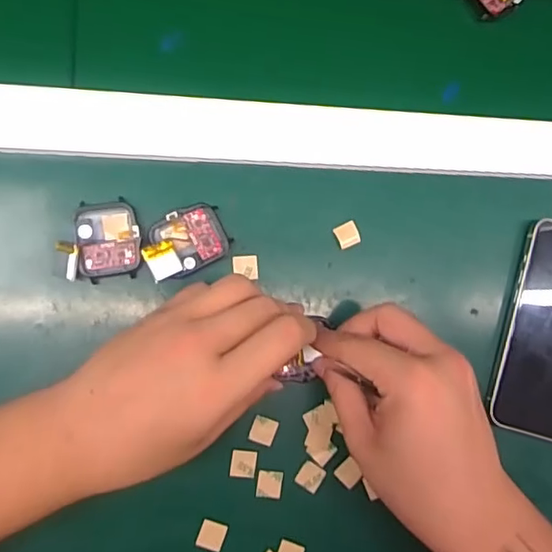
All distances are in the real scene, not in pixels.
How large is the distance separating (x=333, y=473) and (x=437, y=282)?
0.143 m

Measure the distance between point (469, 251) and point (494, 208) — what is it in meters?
0.038

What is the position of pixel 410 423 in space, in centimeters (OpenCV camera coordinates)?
(6.6, 7.2, 26.5)

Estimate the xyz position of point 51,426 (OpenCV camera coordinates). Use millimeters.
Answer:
(-111, 74, 268)

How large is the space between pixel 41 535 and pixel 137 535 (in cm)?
5.4

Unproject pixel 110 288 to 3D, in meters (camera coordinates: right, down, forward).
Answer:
(-0.100, 0.008, 0.326)

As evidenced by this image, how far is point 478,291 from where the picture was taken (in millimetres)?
371

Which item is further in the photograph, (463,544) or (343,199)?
(343,199)

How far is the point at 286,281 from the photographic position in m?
0.347

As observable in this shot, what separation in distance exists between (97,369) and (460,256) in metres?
0.246

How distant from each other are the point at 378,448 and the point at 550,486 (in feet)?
0.572

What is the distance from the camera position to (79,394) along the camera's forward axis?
0.899 feet

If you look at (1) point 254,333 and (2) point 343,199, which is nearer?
(1) point 254,333

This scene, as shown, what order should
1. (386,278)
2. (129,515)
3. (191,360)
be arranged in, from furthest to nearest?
1. (386,278)
2. (129,515)
3. (191,360)

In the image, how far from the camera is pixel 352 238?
0.354 metres

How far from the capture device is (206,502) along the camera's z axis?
1.094ft

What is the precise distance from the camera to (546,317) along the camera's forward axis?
36.9cm

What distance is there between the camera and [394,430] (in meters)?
0.269

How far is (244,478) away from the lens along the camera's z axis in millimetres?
339

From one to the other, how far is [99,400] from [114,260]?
8.8 cm

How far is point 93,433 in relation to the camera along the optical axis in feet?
0.867

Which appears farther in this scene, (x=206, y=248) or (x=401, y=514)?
(x=206, y=248)

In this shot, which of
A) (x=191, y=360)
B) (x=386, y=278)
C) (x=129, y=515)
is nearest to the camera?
(x=191, y=360)
